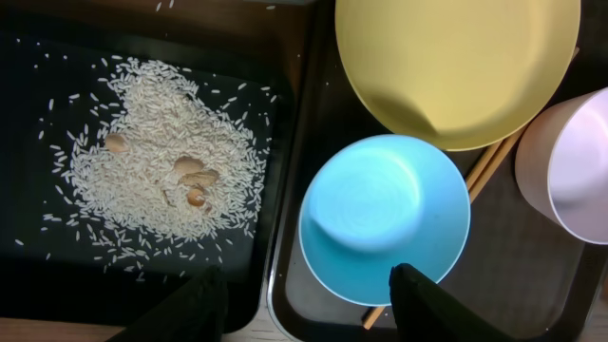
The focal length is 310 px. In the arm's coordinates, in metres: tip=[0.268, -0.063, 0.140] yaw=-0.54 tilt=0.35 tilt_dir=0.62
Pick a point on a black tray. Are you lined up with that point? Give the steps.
Black tray: at (524, 276)
Going straight down, the gripper lands at: (278, 189)
Error right in the picture ≈ 0.226 m
Error up in the picture ≈ -0.087 m
Picture right, in the arm's axes = (cos(yaw), sin(yaw)) = (cos(-0.54), sin(-0.54)) = (0.858, -0.514)
Picture up, in the arm's axes = (-sin(yaw), cos(yaw)) = (0.514, 0.858)
Move = error right × picture right + error up × picture up = 0.226 × (0.858, -0.514) + (-0.087) × (0.514, 0.858) = (0.149, -0.191) m
Goal = tip + move = (0.268, -0.063) + (0.149, -0.191) = (0.417, -0.254) m
Length of the move = √(0.149² + (-0.191)²) = 0.242 m
Lined up (within 0.02 m)? 0.242 ≥ 0.02, so no
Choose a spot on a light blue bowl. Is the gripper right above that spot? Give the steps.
Light blue bowl: at (385, 210)
Going straight down, the gripper lands at: (278, 189)
Error right in the picture ≈ 0.086 m
Error up in the picture ≈ -0.019 m
Picture right, in the arm's axes = (cos(yaw), sin(yaw)) = (cos(-0.54), sin(-0.54)) = (0.858, -0.514)
Picture up, in the arm's axes = (-sin(yaw), cos(yaw)) = (0.514, 0.858)
Move = error right × picture right + error up × picture up = 0.086 × (0.858, -0.514) + (-0.019) × (0.514, 0.858) = (0.064, -0.061) m
Goal = tip + move = (0.268, -0.063) + (0.064, -0.061) = (0.332, -0.124) m
Length of the move = √(0.064² + (-0.061)²) = 0.088 m
Lined up (within 0.02 m)? 0.088 ≥ 0.02, so no
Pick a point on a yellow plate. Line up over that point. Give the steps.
Yellow plate: at (457, 63)
Going straight down, the gripper lands at: (278, 189)
Error right in the picture ≈ 0.140 m
Error up in the picture ≈ 0.098 m
Picture right, in the arm's axes = (cos(yaw), sin(yaw)) = (cos(-0.54), sin(-0.54)) = (0.858, -0.514)
Picture up, in the arm's axes = (-sin(yaw), cos(yaw)) = (0.514, 0.858)
Move = error right × picture right + error up × picture up = 0.140 × (0.858, -0.514) + 0.098 × (0.514, 0.858) = (0.170, 0.012) m
Goal = tip + move = (0.268, -0.063) + (0.170, 0.012) = (0.438, -0.051) m
Length of the move = √(0.170² + 0.012²) = 0.170 m
Already lined up (within 0.02 m)? 0.170 ≥ 0.02, so no
